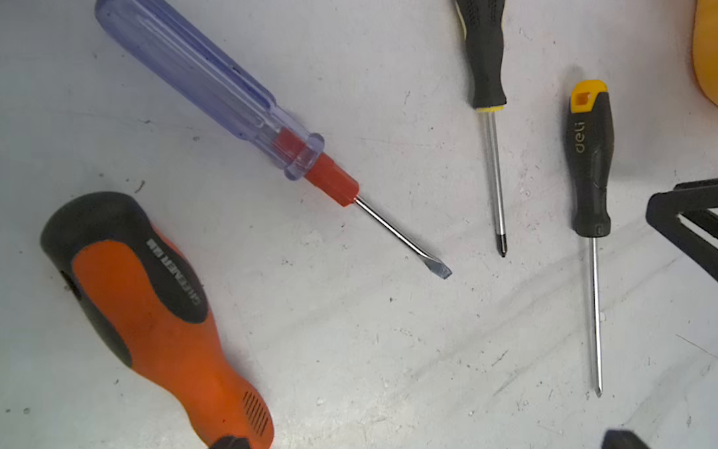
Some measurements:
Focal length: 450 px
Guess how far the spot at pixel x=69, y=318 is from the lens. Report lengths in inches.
about 6.2 in
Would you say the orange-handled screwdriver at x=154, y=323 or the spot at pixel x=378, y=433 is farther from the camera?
the spot at pixel x=378, y=433
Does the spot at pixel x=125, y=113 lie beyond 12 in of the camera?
nope
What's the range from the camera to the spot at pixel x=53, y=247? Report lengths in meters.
about 0.138 m
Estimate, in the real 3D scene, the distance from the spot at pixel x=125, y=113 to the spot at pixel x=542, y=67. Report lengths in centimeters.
about 21.1 cm
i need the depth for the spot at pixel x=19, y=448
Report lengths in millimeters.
about 156 mm
